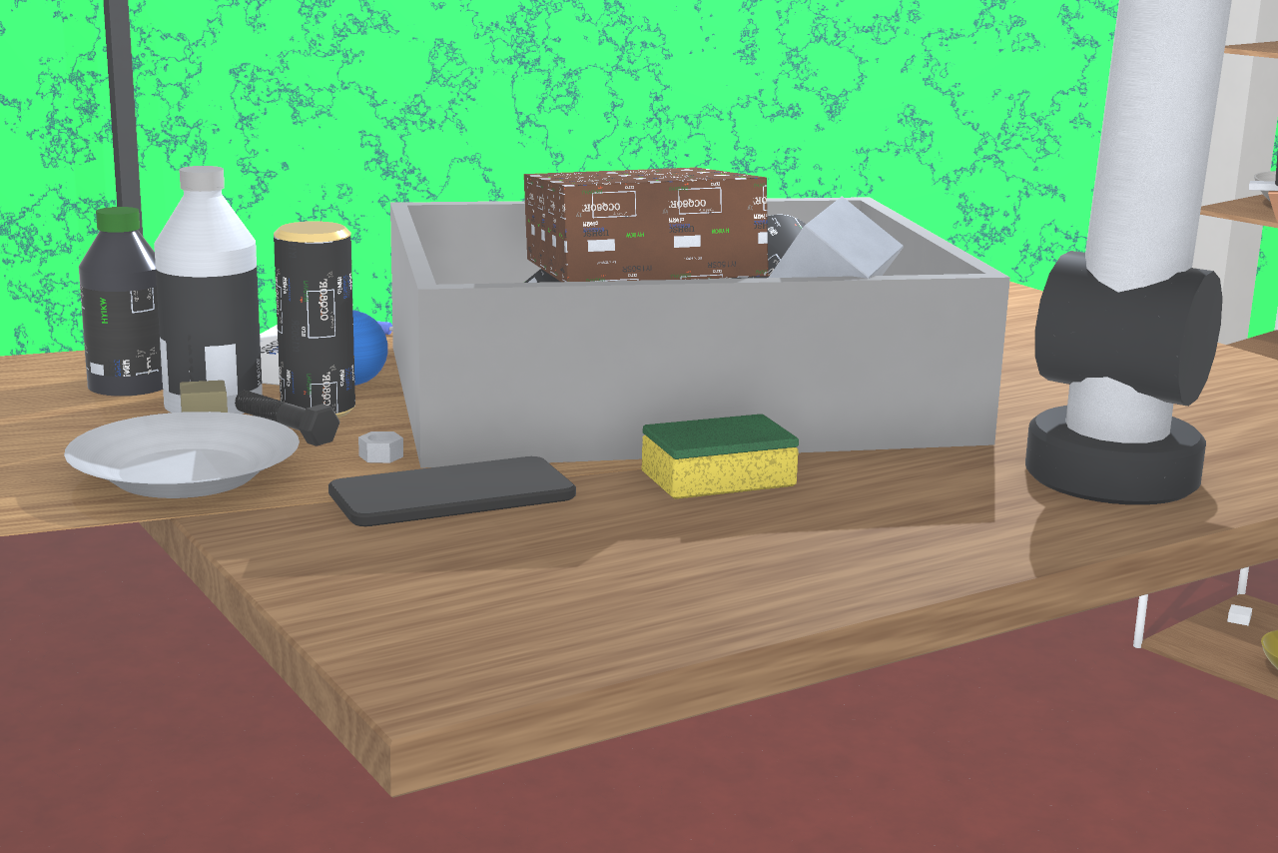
Relative to the camera, the bolt at pixel 300,419 sits at a depth of 117.8 cm.
Relative to the camera, point 393,404 sits at a depth of 126.9 cm.
In this image, the depth of point 271,337 is roughly 134.4 cm.
